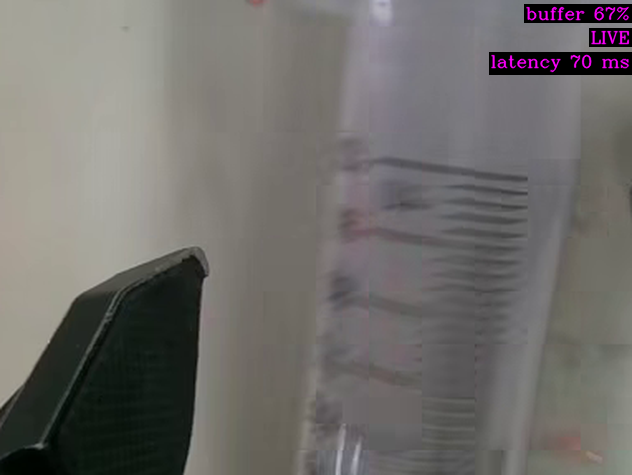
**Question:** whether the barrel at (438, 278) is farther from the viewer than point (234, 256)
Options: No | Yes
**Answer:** No

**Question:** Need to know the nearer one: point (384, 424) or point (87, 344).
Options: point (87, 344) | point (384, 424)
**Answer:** point (87, 344)

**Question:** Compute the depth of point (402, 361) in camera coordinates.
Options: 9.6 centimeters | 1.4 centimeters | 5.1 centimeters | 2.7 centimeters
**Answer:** 9.6 centimeters

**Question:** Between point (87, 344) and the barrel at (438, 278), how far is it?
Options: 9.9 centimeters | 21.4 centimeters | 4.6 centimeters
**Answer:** 4.6 centimeters

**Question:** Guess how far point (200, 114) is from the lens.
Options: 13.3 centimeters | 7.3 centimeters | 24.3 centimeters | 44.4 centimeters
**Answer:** 13.3 centimeters

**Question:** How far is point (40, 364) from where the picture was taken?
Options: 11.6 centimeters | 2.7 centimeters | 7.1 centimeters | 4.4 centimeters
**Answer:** 7.1 centimeters

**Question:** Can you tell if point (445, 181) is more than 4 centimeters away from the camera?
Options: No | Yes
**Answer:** Yes

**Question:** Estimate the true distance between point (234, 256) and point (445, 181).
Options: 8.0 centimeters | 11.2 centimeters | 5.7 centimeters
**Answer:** 5.7 centimeters

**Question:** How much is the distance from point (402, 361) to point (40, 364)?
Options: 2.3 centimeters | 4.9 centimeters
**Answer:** 4.9 centimeters

